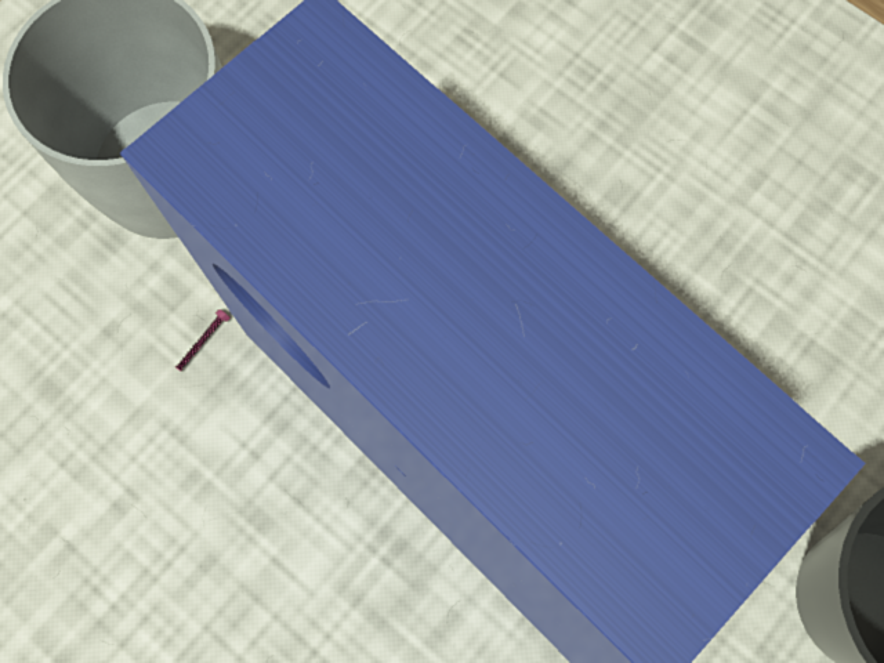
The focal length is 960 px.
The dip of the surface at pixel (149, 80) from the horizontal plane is 83 degrees.
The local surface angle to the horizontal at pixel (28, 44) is 90 degrees.
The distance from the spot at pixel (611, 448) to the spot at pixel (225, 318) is 239 mm.
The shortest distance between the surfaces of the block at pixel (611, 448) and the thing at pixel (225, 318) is 10 mm.
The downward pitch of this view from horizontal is 73 degrees.
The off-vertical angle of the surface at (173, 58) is 4 degrees.
